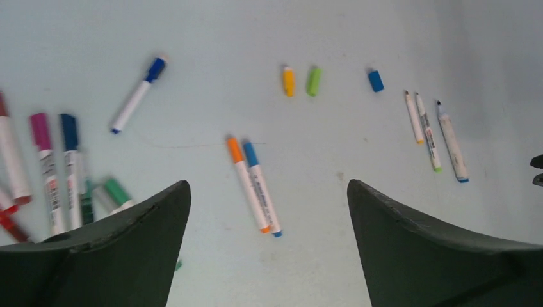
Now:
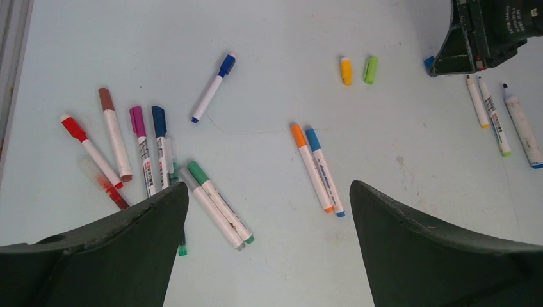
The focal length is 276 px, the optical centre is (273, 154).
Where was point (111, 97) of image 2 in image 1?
[6, 101]
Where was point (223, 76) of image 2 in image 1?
[151, 81]
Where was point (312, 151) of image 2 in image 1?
[250, 167]
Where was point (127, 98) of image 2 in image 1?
[28, 103]
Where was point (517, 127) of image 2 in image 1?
[447, 143]
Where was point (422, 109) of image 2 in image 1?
[363, 124]
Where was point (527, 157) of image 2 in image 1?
[455, 172]
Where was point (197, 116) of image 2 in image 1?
[118, 126]
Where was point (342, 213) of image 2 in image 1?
[279, 233]
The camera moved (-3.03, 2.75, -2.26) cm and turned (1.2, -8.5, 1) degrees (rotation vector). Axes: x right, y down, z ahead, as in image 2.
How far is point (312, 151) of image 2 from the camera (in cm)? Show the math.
Same point in image 1: (250, 167)
Lens distortion: small
Without the rotation = (250, 167) rotated by (-1.2, 8.5, -1) degrees = (291, 173)
Disparity in y = 173 - 151 = 22 px
Pixels from centre = 173 - 154 = 19 px
Depth = (focal length * move down - pixels from centre * move ahead) / disparity = (276 * 2.75 - 19 * (-2.26)) / 22 = (759 - (-42.94)) / 22 = 801.94 / 22 = 36.5 cm
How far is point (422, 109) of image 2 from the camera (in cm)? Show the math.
Same point in image 1: (363, 124)
Lens distortion: small
Without the rotation = (363, 124) rotated by (-1.2, 8.5, -1) degrees = (410, 126)
Disparity in y = 126 - 109 = 17 px
Pixels from centre = 126 - 154 = -28 px
Depth = (focal length * move down - pixels from centre * move ahead) / disparity = (276 * 2.75 - (-28) * (-2.26)) / 17 = (759 - 63.28) / 17 = 695.72 / 17 = 40.9 cm
